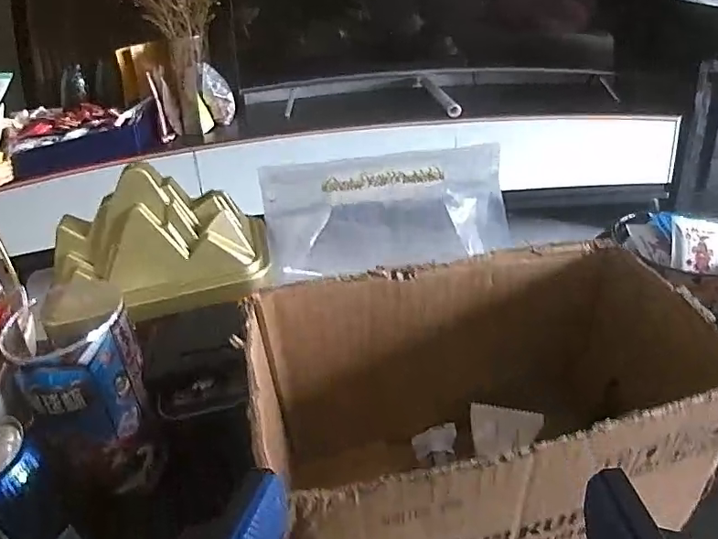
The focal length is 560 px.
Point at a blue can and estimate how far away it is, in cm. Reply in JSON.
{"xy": [22, 500], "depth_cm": 25.1}
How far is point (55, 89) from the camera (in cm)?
130.1
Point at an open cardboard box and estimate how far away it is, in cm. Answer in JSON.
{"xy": [488, 536], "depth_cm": 24.3}
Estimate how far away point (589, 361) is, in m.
0.402
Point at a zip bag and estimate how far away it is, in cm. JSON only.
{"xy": [388, 216], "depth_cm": 46.0}
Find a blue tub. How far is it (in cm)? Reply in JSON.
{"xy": [86, 371], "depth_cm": 29.8}
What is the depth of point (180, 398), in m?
0.359
